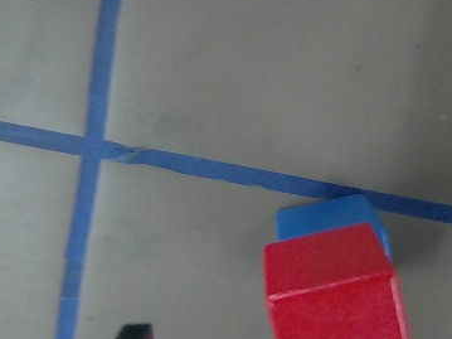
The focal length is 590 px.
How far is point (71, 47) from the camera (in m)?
0.285
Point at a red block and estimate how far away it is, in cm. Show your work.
Location: (334, 299)
Edge pixels: (273, 329), (400, 300)
Size in pixels = sqrt((400 - 273)^2 + (329 - 300)^2) = 130 px
True size: about 4.5 cm
Distance from the camera = focal length * true size / size in pixels = 590 * 4.5 / 130 = 20.4 cm
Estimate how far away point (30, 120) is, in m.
0.292
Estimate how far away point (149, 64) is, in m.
0.289
